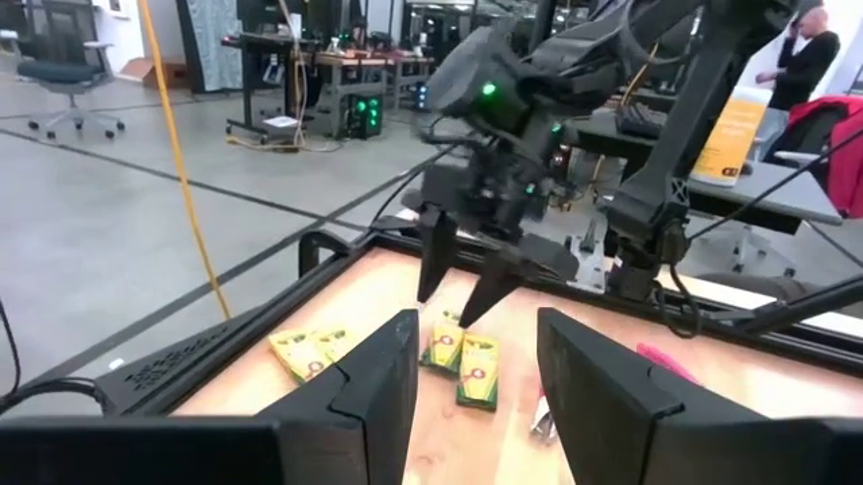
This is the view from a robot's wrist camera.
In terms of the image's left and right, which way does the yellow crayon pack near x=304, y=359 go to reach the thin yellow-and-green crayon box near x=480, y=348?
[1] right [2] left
1
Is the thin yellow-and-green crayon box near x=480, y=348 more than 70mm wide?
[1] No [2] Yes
1
